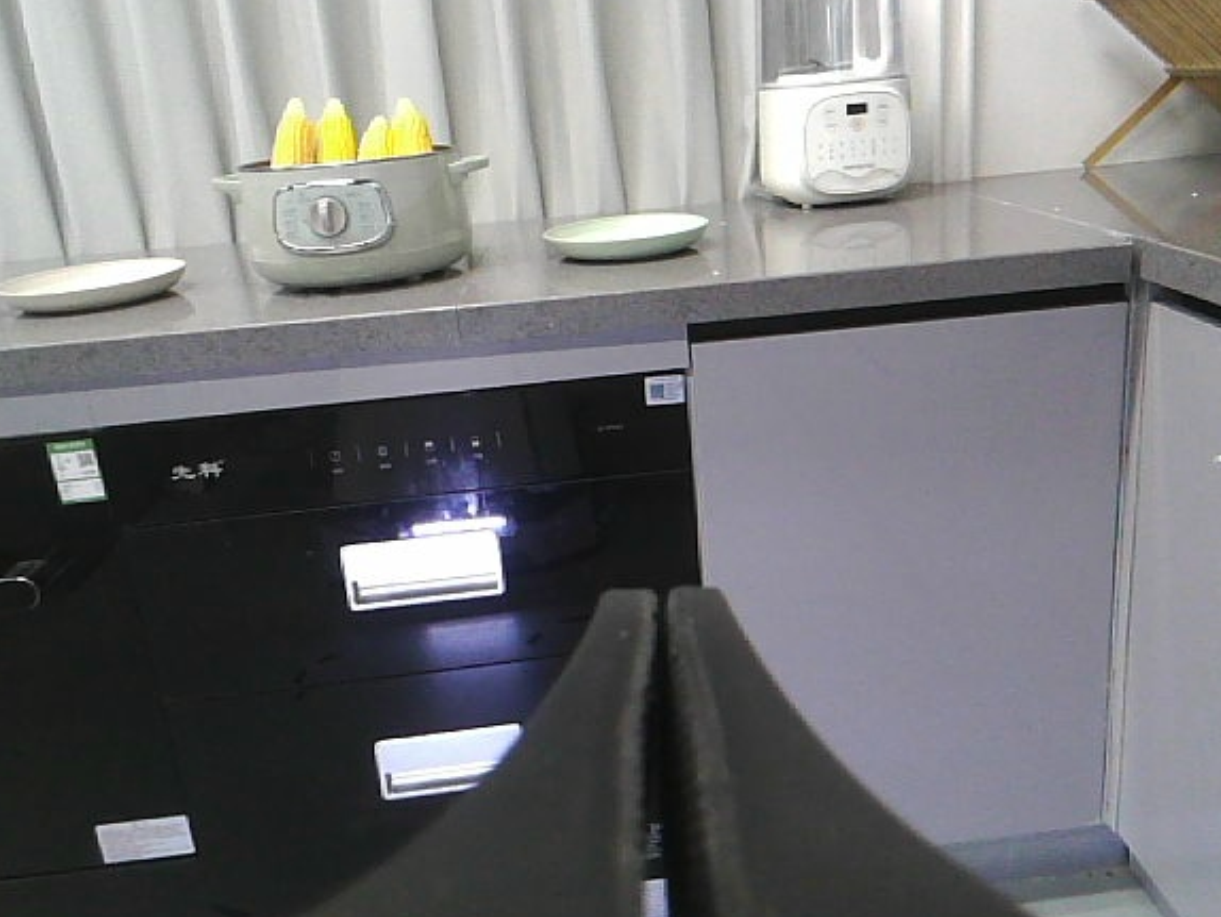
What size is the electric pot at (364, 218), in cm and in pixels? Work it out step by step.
True span ~ 25.1 cm
Opposite edges: (236, 229), (467, 210)
Span in pixels = sqrt((467 - 236)**2 + (229 - 210)**2) = 232 px
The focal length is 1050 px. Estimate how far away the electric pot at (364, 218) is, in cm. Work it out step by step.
Distance from the camera = focal length * true span / span in pixels = 1050 * 25.1 / 232 = 113.6 cm
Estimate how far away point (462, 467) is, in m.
1.11
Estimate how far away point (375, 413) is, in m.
1.08
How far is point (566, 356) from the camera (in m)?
1.08
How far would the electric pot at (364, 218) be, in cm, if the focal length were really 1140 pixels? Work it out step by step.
Distance from the camera = focal length * true span / span in pixels = 1140 * 25.1 / 232 = 123.3 cm
